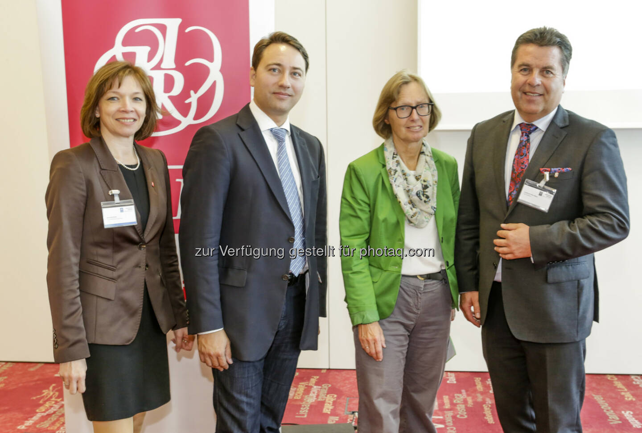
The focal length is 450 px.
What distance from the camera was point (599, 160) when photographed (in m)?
1.63

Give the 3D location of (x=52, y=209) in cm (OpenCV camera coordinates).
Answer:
(-94, -2, 159)

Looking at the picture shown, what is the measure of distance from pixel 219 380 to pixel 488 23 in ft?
8.73

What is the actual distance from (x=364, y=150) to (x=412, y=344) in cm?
184

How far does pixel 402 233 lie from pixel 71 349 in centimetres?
127

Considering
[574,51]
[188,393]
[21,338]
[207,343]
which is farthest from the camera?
[21,338]

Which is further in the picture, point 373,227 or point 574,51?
point 574,51

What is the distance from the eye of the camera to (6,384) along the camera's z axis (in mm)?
3396

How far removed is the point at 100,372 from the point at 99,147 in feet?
2.73

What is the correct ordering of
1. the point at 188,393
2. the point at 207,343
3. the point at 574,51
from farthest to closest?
the point at 574,51
the point at 188,393
the point at 207,343

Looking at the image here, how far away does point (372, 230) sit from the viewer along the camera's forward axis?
1869mm

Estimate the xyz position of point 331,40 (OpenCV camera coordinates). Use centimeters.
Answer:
(8, -128, 331)

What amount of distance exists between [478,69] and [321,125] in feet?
3.79

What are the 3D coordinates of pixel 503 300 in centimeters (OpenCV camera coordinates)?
(72, 33, 181)

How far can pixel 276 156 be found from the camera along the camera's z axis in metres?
1.77

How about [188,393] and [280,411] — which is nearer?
[280,411]

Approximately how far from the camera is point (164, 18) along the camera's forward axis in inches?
88.3

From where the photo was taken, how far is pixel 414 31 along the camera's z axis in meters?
3.24

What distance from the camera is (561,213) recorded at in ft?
5.60

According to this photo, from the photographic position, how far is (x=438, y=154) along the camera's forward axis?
6.42 ft

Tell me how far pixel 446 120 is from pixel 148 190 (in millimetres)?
2062

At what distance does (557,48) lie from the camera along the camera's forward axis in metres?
1.72

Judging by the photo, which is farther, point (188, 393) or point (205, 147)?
point (188, 393)
